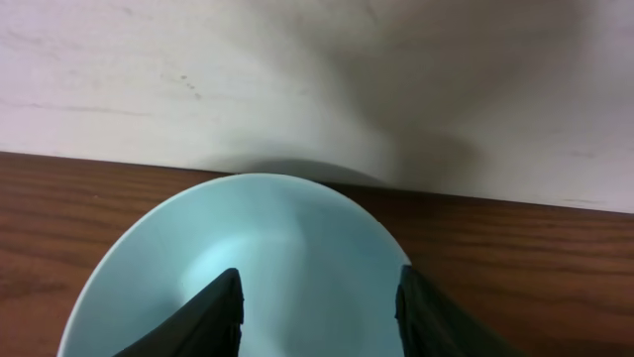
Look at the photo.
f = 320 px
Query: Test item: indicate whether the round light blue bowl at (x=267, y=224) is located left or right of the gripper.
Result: Should be left.
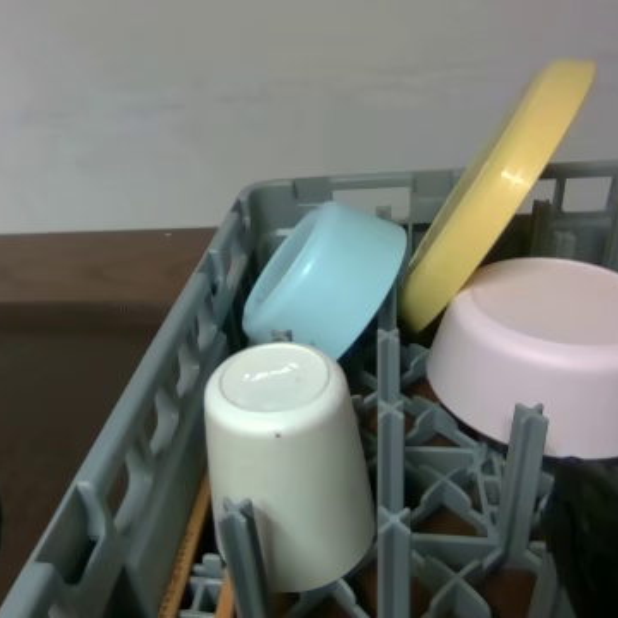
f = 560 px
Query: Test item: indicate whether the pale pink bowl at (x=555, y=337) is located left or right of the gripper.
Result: Should be right.
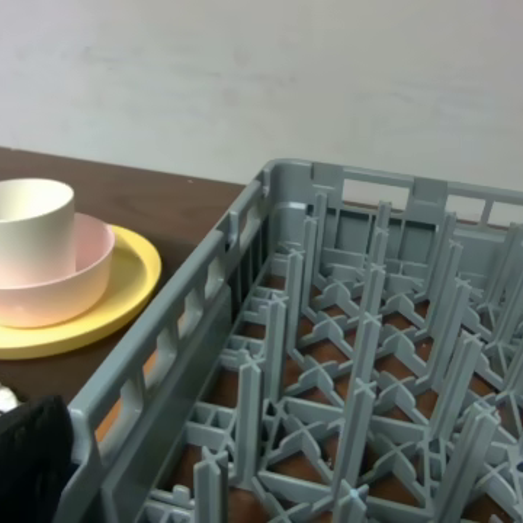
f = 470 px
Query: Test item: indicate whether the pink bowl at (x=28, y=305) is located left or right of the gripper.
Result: Should be left.
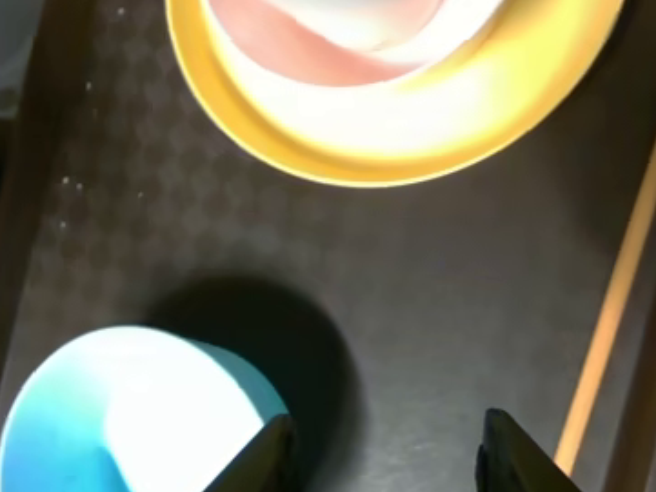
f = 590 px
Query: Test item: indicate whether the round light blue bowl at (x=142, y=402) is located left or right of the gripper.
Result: Should be left.
